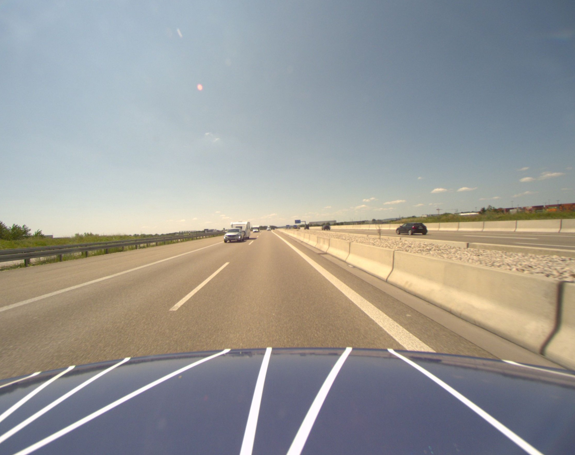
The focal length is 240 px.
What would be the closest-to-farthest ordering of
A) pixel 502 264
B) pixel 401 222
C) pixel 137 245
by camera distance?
pixel 502 264, pixel 137 245, pixel 401 222

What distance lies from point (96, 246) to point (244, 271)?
15293 mm

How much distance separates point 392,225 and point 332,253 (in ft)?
135

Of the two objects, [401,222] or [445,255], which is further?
[401,222]

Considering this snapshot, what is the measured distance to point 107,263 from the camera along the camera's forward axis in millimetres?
12238

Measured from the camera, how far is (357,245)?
1023cm

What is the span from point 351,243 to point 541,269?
676 centimetres

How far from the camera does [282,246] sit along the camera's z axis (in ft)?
62.5

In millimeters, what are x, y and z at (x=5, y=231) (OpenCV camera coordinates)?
(-89108, 1333, 67415)

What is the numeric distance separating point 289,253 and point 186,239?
2272cm

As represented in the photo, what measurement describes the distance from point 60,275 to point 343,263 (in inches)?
460

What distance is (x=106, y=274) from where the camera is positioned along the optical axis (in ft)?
29.4

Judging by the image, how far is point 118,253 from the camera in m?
17.7

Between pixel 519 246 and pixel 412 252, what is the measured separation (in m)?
10.1

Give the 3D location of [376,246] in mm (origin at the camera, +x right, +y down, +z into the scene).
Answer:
(3310, 745, 9232)

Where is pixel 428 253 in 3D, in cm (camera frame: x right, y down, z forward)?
(396, 74, 707)

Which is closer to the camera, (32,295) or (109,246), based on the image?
(32,295)

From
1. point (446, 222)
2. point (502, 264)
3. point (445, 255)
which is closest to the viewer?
point (502, 264)

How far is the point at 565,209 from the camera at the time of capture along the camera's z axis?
25110mm

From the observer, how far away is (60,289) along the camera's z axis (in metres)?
6.65

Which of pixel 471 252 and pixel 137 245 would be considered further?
pixel 137 245

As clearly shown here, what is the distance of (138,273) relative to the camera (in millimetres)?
9028

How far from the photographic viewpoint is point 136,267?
10.6 meters
